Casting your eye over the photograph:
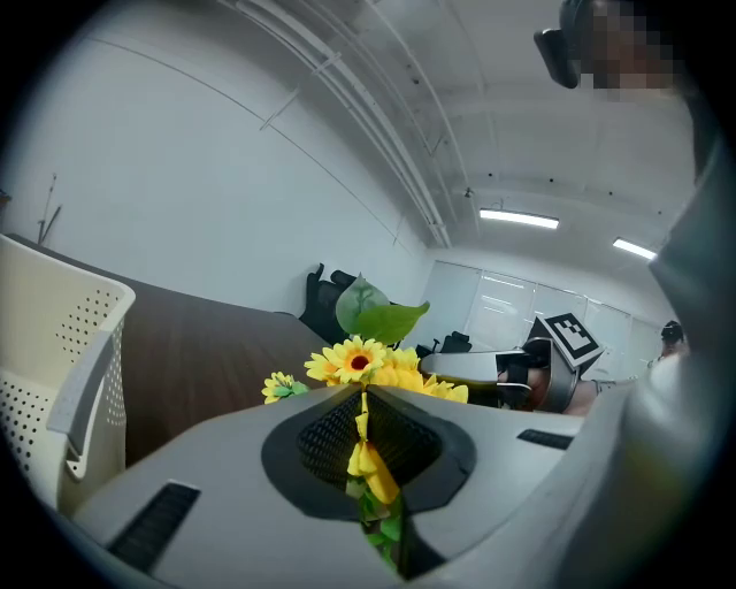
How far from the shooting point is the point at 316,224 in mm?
1793

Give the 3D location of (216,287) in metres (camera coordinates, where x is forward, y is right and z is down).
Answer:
(1.241, -1.314, -0.067)

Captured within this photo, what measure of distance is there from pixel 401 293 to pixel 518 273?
233.1cm

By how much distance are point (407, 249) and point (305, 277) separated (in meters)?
2.107

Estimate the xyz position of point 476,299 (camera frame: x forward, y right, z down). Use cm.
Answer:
(306.9, 213.7, 9.7)

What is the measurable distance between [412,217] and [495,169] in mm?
1714

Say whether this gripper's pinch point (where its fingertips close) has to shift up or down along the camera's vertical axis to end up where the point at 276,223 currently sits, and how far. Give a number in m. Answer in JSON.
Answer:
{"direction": "up", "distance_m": 0.733}

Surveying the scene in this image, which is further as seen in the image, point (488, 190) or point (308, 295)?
point (488, 190)

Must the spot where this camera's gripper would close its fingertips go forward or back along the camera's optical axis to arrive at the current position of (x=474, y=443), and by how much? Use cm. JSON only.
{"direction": "back", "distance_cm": 5.8}

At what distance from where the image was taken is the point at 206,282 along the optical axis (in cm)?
116.5

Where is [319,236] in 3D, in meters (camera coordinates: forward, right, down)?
(1.851, -0.537, -0.653)

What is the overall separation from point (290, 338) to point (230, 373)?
0.886ft

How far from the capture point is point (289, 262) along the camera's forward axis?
1.689 meters

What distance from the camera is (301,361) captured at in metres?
0.407

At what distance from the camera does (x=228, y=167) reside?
3.321 feet

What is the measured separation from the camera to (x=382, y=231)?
2.594m

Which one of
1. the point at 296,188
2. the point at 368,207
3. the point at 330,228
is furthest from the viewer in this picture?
the point at 368,207

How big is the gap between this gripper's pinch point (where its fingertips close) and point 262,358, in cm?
34.2

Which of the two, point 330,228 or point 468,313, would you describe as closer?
point 330,228

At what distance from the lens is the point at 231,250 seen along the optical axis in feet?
4.138

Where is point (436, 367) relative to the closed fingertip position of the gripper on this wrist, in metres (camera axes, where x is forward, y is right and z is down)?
(0.044, 0.059, 0.017)

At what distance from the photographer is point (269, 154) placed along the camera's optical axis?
1.209 meters

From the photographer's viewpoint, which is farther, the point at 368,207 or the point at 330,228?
the point at 368,207

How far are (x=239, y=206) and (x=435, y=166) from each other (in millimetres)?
2639

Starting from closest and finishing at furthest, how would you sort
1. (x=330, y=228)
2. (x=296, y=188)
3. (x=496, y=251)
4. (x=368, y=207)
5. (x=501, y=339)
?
(x=296, y=188), (x=330, y=228), (x=368, y=207), (x=501, y=339), (x=496, y=251)

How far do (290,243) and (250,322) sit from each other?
137.5 centimetres

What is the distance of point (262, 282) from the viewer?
1.541 metres
